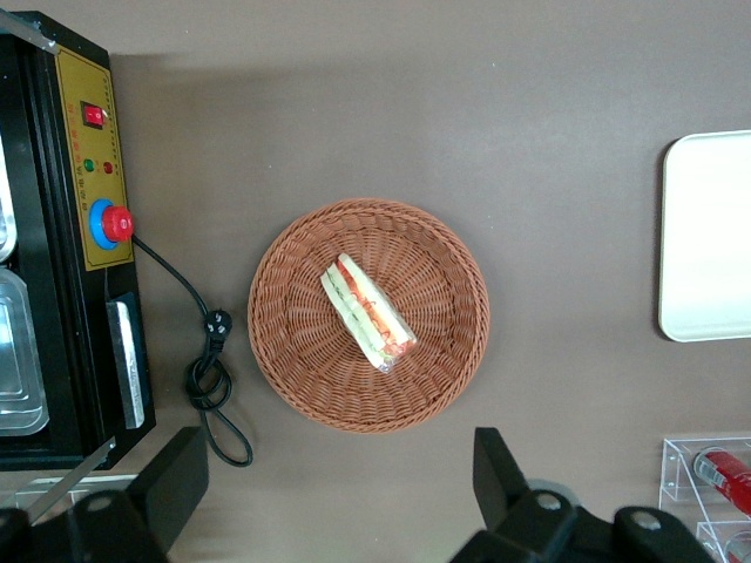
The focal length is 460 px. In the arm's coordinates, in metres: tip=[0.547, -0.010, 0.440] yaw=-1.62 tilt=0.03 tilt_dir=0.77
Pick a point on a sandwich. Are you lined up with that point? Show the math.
Sandwich: pixel (370, 312)
Going straight down, the gripper lands at: (373, 288)
Offset right in the picture: about -0.003 m
Offset up in the picture: about -0.024 m
Picture right, in the arm's axes = (cos(yaw), sin(yaw)) = (cos(-1.62), sin(-1.62)) = (-0.049, -0.999)
Picture up, in the arm's axes = (-sin(yaw), cos(yaw)) = (0.999, -0.049)
Move = offset right * picture right + offset up * picture up = -0.003 * (-0.049, -0.999) + (-0.024) * (0.999, -0.049) = (-0.024, 0.004) m
Target = tip + move = (0.547, -0.010) + (-0.024, 0.004) = (0.523, -0.006) m
Distance to move = sqrt((-0.024)^2 + 0.004^2) = 0.024 m
Lined up (within 0.02 m)? 0.024 >= 0.02, so no
